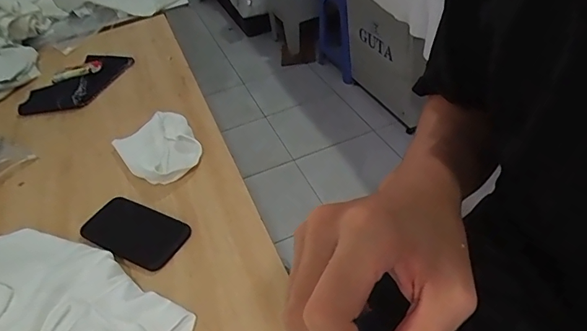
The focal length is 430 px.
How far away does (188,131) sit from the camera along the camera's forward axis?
2.438ft

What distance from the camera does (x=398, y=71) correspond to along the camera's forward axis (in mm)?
1839

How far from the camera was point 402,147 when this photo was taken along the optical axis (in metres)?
1.894

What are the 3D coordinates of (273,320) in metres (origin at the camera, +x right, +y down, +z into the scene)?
(-0.021, 0.165, 0.455)

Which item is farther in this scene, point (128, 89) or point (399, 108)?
point (399, 108)

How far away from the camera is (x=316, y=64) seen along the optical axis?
259.3 cm

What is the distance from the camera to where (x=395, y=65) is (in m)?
1.853

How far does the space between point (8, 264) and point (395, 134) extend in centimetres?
160.5

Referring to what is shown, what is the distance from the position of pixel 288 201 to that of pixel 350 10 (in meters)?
0.929

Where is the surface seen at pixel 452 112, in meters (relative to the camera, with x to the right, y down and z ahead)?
(0.147, -0.049, 0.396)

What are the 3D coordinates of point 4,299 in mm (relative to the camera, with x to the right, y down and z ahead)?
(-349, 162, 517)

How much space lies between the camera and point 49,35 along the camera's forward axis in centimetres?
115.7

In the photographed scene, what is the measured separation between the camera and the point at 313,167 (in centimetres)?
193.2

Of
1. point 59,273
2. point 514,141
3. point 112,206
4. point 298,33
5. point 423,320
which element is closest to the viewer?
point 423,320

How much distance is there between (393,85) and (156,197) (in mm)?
1434

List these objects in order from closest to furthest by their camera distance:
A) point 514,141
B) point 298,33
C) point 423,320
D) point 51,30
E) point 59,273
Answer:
point 423,320 < point 514,141 < point 59,273 < point 51,30 < point 298,33

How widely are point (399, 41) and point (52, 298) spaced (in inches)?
64.16

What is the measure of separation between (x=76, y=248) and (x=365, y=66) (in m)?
1.711

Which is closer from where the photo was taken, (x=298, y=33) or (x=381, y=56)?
(x=381, y=56)

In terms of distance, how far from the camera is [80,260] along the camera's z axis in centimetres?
52.6

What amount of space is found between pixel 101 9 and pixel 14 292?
1016 mm

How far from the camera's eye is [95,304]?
1.586ft
